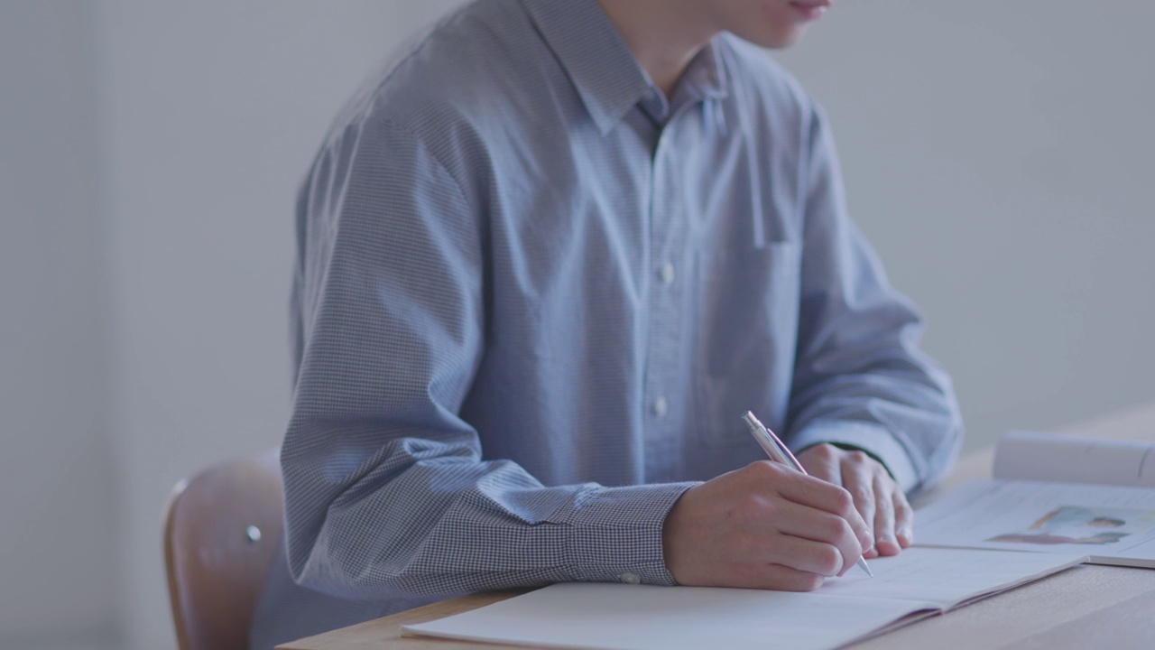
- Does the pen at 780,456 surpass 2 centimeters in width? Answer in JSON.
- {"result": false}
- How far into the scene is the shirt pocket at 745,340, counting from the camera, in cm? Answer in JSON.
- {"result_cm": 126.4}
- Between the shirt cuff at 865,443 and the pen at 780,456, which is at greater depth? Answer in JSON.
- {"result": "shirt cuff"}
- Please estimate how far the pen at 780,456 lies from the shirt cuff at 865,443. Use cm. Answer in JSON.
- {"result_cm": 20.8}
